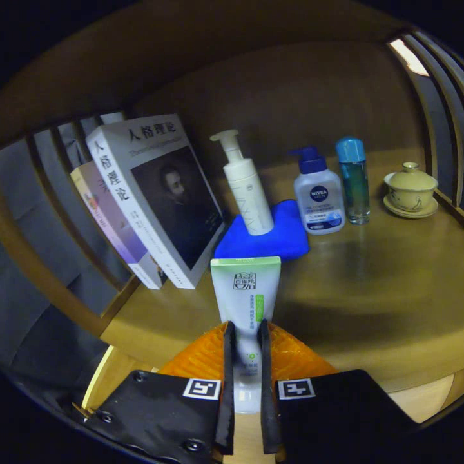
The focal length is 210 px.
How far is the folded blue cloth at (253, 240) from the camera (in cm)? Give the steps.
Physical span ≈ 13.2 cm
Edge pixels: (214, 253), (301, 225)
Span in the image = √((301 − 214)² + (253 − 225)²) = 91 px
Distance from the camera = focal length × physical span ÷ span in the image = 210 × 13.2 ÷ 91 = 30.5 cm
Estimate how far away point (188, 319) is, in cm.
22.9
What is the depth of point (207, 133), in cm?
32.7
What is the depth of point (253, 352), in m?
0.113
